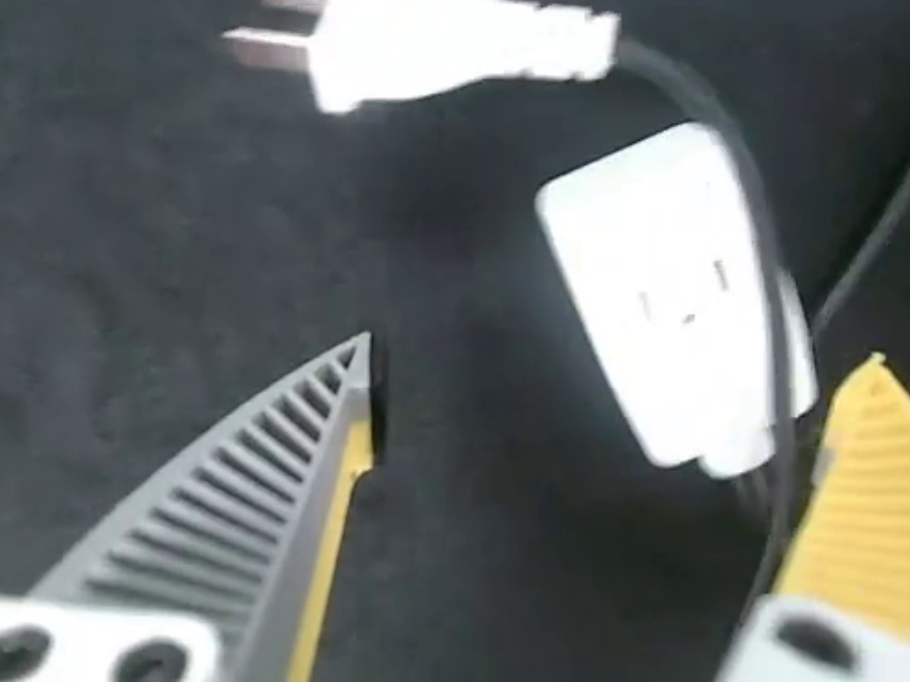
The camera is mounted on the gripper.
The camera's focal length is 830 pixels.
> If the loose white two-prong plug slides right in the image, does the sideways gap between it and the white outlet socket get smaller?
yes
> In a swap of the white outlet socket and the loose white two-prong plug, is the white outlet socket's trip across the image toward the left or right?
left
